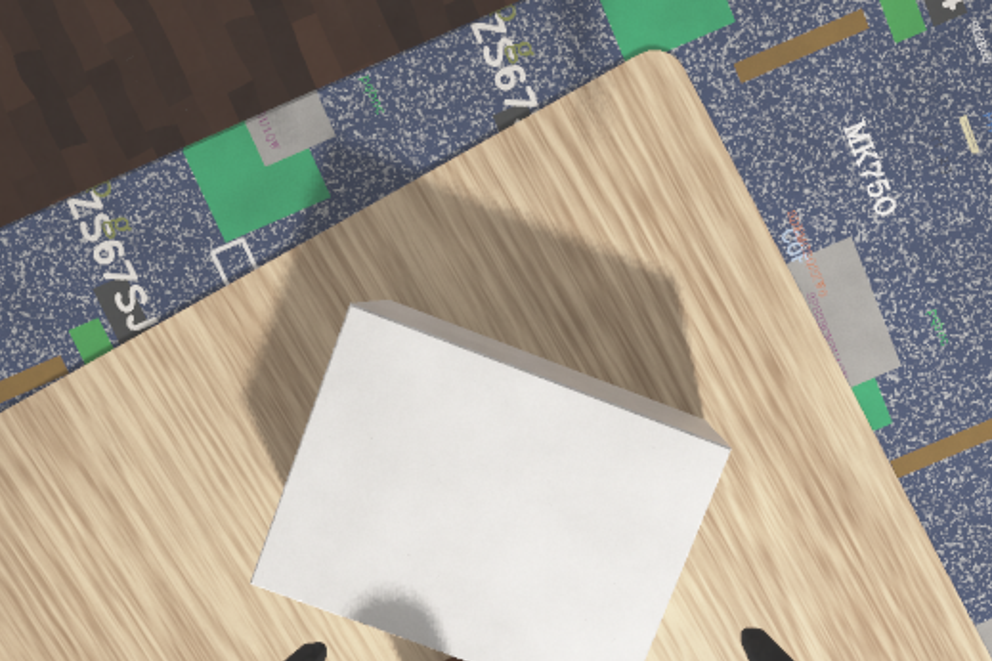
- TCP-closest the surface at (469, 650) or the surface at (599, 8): The surface at (469, 650).
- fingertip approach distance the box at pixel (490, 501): 6.8 centimetres.
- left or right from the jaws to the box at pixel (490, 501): Left.
